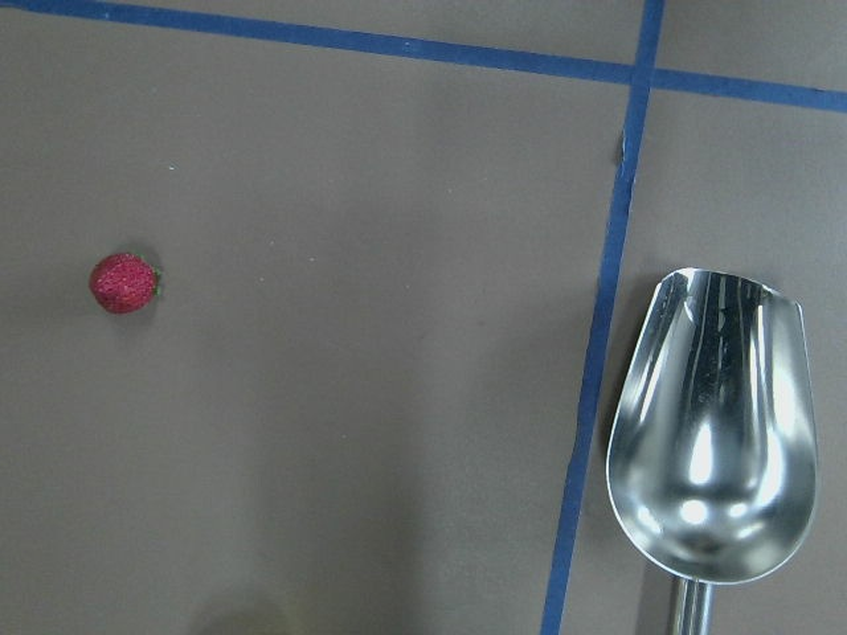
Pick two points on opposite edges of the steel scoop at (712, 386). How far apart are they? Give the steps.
True size ≈ 15.1 cm
Opposite edges: (712, 271), (712, 584)
Size in pixels = 584 - 271 = 313 px
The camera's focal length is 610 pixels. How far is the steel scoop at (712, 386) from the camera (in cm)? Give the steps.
Depth = focal length * true size / size in pixels = 610 * 15.1 / 313 = 29.4 cm
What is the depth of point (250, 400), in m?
0.337
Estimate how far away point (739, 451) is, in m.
0.300
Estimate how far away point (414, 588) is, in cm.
33.7
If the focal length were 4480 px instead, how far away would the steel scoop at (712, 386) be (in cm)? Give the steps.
Depth = focal length * true size / size in pixels = 4480 * 15.1 / 313 = 216.1 cm
